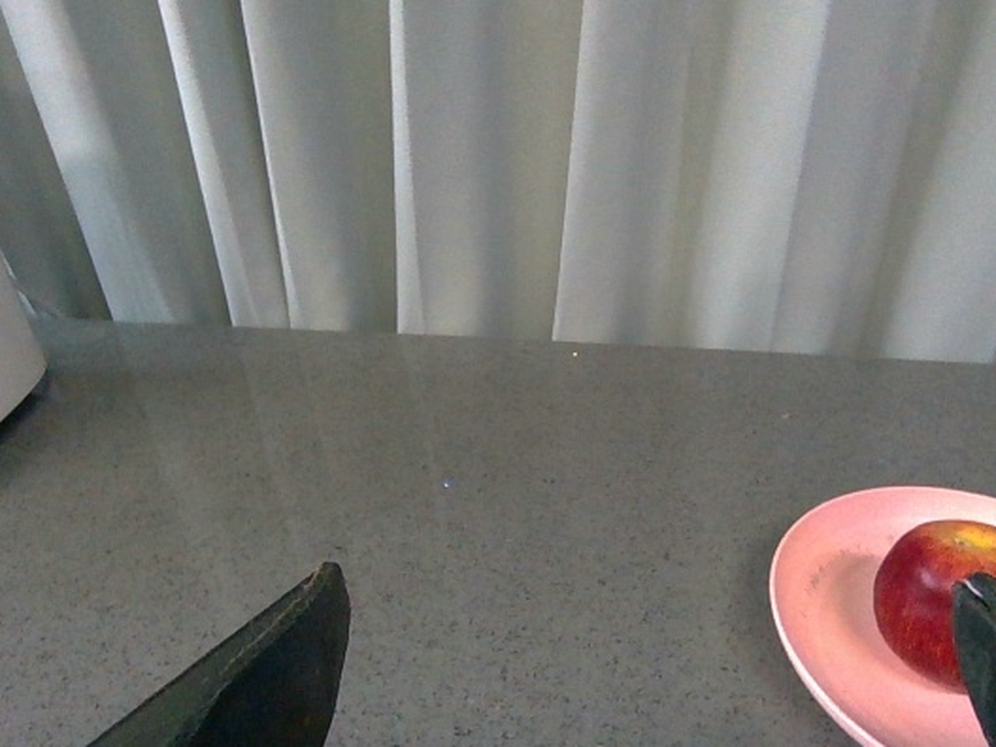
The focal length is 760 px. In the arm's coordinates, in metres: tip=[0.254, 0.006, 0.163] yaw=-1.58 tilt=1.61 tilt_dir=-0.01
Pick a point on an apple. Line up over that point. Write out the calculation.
Apple: at (938, 553)
Spot straight below the gripper: below the image
Gap right in the image ≈ 0.171 m
Gap up in the image ≈ 0.215 m
Image right, in the arm's axes = (cos(yaw), sin(yaw)) = (cos(-1.58), sin(-1.58)) = (-0.009, -1.000)
Image up, in the arm's axes = (-sin(yaw), cos(yaw)) = (1.000, -0.009)
Move = gap right × image right + gap up × image up = 0.171 × (-0.009, -1.000) + 0.215 × (1.000, -0.009) = (0.213, -0.173) m
New position = tip + move = (0.254, 0.006) + (0.213, -0.173) = (0.467, -0.167) m
Length of the move = √(0.213² + (-0.173)²) = 0.274 m
Lined up before the move (within 0.02 m)? 0.274 ≥ 0.02, so no
